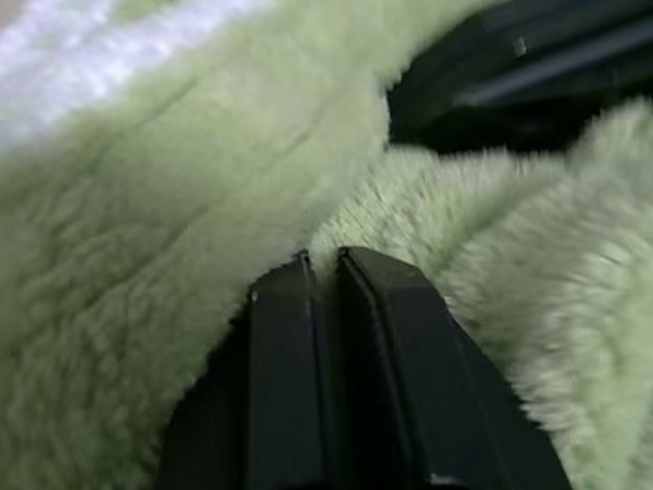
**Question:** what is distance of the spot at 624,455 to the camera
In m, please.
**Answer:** ~0.072 metres

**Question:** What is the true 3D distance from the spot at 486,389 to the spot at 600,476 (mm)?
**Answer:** ~14 millimetres

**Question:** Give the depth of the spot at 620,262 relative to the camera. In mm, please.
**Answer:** ~80 millimetres

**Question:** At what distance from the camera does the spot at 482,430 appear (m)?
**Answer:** ~0.064 metres

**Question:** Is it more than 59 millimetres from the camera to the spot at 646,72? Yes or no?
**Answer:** yes

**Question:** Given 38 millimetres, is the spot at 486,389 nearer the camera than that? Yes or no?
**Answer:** no

